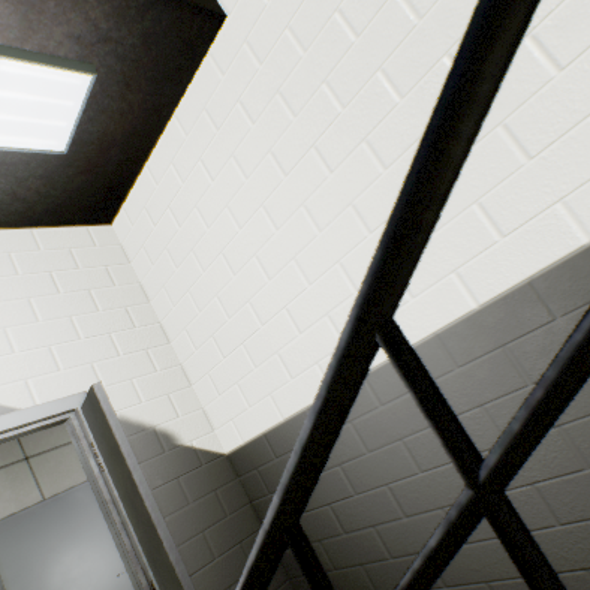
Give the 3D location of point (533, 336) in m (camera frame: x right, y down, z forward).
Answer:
(0.83, 0.16, 1.85)

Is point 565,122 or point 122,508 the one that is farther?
point 122,508

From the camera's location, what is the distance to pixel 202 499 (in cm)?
269

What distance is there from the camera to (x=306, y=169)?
2355mm

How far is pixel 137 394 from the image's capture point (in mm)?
2789

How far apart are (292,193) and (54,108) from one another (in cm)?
123

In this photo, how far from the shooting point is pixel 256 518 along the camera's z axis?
2.85 metres

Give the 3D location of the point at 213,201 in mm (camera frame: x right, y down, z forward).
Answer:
(-482, -519, 2758)

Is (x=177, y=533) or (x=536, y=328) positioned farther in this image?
(x=177, y=533)

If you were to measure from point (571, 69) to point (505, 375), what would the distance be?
1.01 meters

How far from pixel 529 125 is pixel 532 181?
184 millimetres

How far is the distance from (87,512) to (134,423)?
3.07 m

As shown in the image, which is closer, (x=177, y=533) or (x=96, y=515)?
(x=177, y=533)

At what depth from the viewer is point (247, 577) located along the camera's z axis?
72 cm

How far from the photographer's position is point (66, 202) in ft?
9.71

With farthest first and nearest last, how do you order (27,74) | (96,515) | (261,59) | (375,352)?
(96,515) > (261,59) > (27,74) > (375,352)

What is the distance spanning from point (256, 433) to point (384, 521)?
2.80ft

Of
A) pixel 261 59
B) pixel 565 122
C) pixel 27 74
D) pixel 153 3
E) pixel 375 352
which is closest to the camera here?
pixel 375 352

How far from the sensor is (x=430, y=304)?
6.78ft

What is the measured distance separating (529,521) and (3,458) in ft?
17.0

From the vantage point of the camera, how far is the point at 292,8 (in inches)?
90.7

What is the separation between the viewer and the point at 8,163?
2.45m

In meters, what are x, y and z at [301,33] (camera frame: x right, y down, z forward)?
(0.00, -1.14, 2.29)
